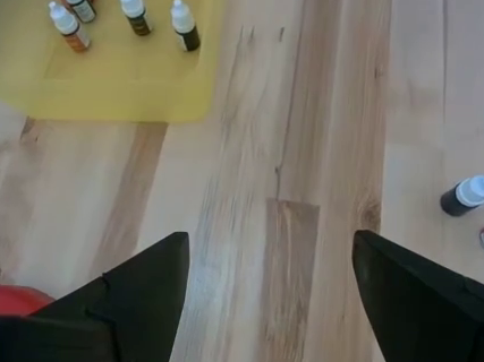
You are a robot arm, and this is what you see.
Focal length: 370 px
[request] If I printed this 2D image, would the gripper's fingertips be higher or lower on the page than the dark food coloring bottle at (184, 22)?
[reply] lower
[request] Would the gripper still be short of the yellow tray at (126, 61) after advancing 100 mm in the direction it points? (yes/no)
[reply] yes
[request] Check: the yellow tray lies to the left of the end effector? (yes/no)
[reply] yes
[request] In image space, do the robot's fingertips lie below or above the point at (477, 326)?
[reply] above
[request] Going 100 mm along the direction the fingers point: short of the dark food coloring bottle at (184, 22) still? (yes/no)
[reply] yes
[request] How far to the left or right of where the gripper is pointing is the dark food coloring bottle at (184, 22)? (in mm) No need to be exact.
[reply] 57 mm left
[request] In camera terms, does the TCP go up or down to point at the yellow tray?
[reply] up
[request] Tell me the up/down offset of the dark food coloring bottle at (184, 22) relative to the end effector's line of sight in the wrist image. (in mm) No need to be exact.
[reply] 79 mm up
